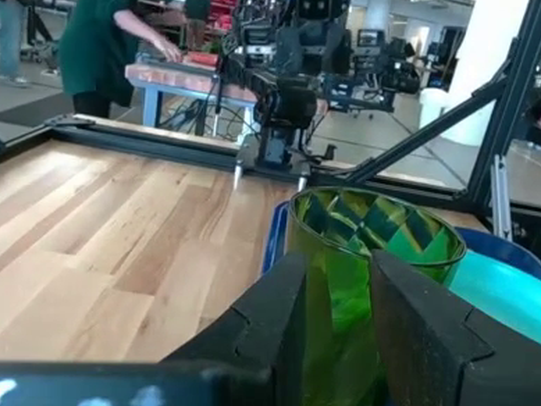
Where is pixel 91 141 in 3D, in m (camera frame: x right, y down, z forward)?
(-0.296, -0.103, 0.766)

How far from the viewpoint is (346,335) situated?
8.06 inches

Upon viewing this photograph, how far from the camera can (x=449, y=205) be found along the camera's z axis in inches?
30.81

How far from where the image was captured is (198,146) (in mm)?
805

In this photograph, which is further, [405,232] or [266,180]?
[266,180]

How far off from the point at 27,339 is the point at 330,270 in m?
0.259

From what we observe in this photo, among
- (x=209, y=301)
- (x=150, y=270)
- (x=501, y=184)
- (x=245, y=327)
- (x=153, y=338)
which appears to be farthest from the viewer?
(x=501, y=184)

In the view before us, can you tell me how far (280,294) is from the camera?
80 mm

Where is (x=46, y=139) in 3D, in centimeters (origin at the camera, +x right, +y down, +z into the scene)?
(-35.9, -10.2, 74.6)

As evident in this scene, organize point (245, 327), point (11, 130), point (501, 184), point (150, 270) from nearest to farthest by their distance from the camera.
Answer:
point (245, 327) → point (150, 270) → point (501, 184) → point (11, 130)

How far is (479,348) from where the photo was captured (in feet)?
0.198

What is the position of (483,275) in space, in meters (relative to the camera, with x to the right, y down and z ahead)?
(0.243, 0.083, 0.498)

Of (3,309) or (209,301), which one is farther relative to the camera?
(209,301)

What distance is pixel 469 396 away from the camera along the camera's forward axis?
56 mm

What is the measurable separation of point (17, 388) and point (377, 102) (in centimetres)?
218.7

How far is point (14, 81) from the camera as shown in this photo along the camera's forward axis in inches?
195.02

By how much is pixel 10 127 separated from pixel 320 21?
368.3 centimetres

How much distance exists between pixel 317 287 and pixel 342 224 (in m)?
0.059

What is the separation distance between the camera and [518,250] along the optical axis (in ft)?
1.966

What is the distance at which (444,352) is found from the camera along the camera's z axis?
6.3 cm

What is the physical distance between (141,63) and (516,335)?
1962mm

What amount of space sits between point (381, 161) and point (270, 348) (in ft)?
2.409
